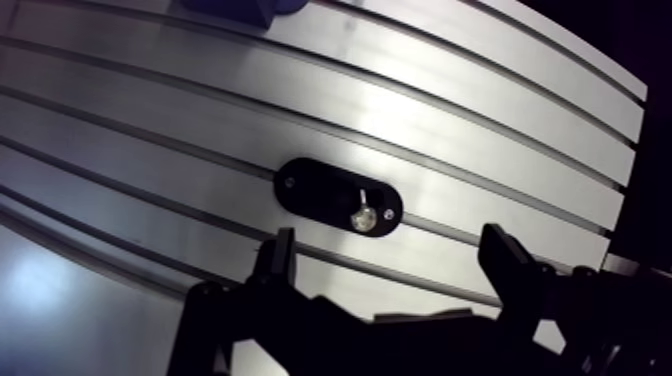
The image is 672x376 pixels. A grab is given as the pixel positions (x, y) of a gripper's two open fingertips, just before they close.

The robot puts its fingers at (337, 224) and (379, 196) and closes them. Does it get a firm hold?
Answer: Yes

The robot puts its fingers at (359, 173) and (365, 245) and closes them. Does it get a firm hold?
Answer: Yes

